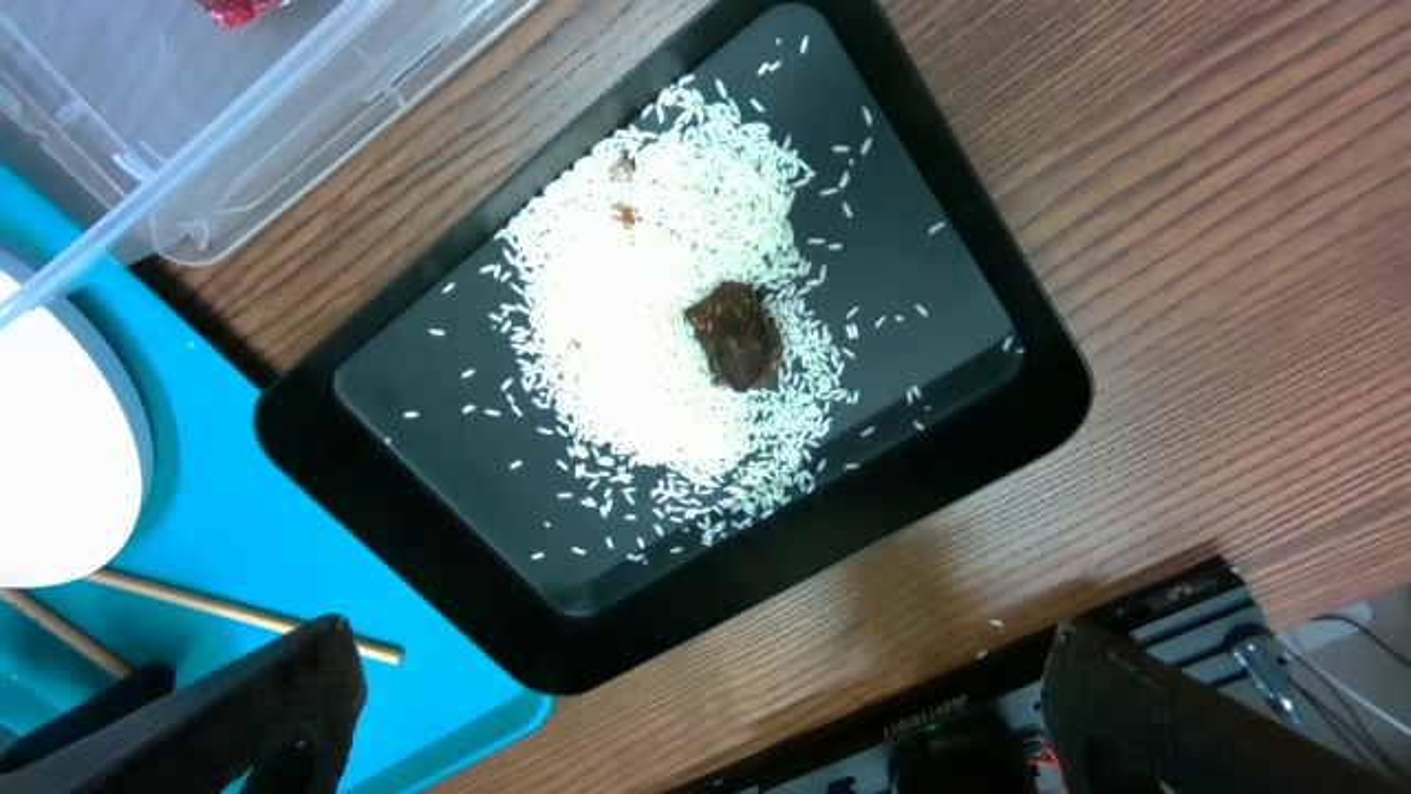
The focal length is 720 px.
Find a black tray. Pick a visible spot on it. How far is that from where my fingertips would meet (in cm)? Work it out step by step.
Where the fingertips would meet: at (697, 657), depth ≈ 9.5 cm
Black tray: at (576, 616), depth ≈ 35.6 cm
Ahead = object depth - fingertip depth = 35.6 - 9.5 = 26.1 cm
Right of the fingertips ≈ -6.1 cm
Down from the fingertips ≈ 7.6 cm
Straight-line distance = √(ahead² + right² + down²) = √(26.1² + (-6.1)² + 7.6²) = 27.9 cm
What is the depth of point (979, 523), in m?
0.32
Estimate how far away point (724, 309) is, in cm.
26.9
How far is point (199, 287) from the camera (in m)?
0.30
